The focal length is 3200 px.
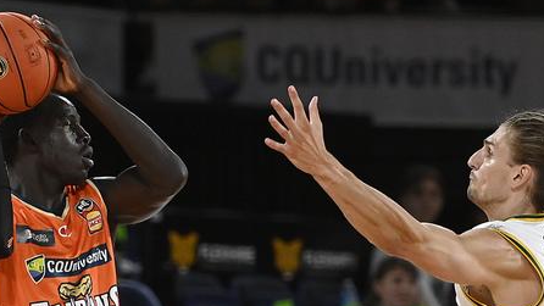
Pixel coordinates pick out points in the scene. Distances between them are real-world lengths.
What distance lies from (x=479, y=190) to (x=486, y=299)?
1.37 feet

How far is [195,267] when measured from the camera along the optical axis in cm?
2082

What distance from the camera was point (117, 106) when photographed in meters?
10.4

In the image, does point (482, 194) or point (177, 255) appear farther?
point (177, 255)

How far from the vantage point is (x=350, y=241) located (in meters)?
21.3

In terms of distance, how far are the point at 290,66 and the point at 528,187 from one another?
1703cm

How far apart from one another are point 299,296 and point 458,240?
420 inches

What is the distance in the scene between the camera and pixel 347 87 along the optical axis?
26.9 meters

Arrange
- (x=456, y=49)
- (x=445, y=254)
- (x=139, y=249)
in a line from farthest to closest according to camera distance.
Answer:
(x=456, y=49), (x=139, y=249), (x=445, y=254)

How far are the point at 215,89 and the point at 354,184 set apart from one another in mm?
17977

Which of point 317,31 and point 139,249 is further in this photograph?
point 317,31

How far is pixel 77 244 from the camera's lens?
32.9 feet

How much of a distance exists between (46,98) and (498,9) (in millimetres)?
17373

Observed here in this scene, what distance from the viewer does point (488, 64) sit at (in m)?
26.6

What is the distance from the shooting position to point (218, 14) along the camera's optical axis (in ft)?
88.1

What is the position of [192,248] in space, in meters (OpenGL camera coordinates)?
(-0.52, -0.62, -20.82)

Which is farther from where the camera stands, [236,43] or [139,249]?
[236,43]

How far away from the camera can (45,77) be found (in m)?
9.99

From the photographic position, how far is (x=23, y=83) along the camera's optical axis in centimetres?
987

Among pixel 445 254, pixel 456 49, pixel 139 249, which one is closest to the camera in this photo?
pixel 445 254

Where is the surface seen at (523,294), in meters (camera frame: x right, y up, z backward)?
(0.74, -0.42, -9.46)

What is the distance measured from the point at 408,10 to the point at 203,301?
7.31 m

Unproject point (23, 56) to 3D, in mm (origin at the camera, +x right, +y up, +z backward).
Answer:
(-770, 299, -9916)
